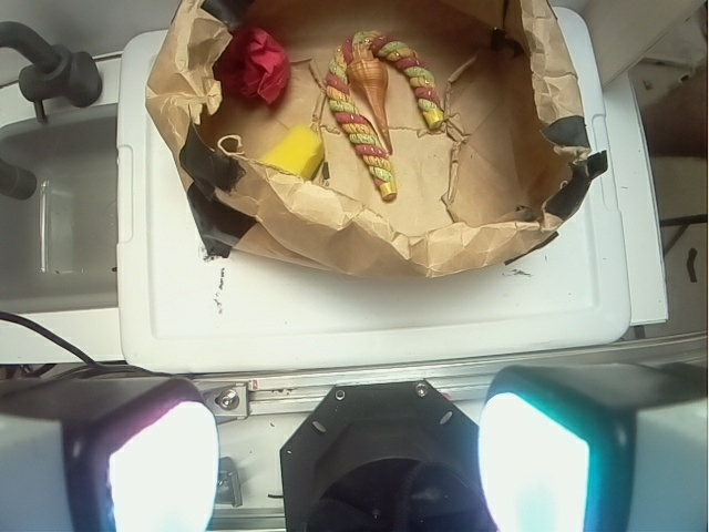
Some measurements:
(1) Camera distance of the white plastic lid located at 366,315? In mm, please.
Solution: That's 291 millimetres.
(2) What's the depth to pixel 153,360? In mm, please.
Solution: 291 millimetres.
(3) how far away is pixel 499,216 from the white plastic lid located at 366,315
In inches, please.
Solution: Around 5.2 inches.
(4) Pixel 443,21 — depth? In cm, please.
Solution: 28.5 centimetres from the camera.
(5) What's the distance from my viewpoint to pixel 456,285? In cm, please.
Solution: It's about 29.2 centimetres away.
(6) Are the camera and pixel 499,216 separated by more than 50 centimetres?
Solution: Nope
